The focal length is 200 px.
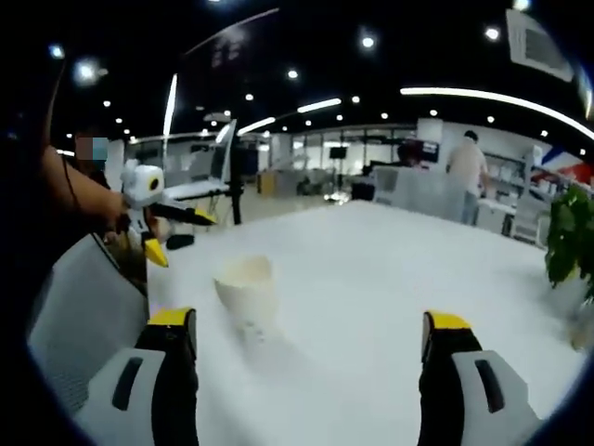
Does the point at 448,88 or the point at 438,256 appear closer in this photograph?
the point at 438,256

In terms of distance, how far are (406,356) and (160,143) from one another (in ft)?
22.785

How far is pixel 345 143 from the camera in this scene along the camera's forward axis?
547.1 centimetres

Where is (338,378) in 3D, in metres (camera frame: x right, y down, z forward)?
(0.037, 0.176, 0.175)

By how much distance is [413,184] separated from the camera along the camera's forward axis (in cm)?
102.0

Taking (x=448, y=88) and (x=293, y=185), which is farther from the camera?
(x=293, y=185)

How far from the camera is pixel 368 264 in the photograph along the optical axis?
447 mm

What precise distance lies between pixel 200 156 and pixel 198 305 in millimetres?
6530

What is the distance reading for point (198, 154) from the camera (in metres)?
5.355

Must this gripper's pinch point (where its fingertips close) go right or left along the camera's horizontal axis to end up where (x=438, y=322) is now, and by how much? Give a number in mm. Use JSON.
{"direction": "right", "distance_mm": 57}

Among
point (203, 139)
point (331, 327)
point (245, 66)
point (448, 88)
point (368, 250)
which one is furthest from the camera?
point (203, 139)

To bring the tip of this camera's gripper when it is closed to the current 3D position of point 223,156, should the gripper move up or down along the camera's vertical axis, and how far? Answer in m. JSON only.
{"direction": "up", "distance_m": 0.307}

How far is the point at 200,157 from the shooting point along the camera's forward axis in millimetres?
5418

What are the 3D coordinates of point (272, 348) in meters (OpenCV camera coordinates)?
(-0.045, 0.160, 0.218)

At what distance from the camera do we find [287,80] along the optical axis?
3212 mm

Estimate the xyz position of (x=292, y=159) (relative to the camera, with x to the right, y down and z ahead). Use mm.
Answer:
(-402, -1963, 5545)

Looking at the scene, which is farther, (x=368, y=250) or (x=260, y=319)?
(x=368, y=250)

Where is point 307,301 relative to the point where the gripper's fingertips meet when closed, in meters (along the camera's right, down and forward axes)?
(-0.009, 0.073, 0.192)

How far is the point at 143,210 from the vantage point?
9.80 inches

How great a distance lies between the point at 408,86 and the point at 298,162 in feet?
12.196

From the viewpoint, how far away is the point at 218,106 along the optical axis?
4.057m

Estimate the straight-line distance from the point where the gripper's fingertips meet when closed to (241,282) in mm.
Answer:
127

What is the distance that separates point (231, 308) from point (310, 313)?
144mm

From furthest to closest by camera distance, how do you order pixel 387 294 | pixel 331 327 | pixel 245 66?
pixel 245 66, pixel 387 294, pixel 331 327

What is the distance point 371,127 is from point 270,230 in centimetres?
572.0

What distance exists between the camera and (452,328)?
67mm

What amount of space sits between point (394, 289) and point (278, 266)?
0.255 m
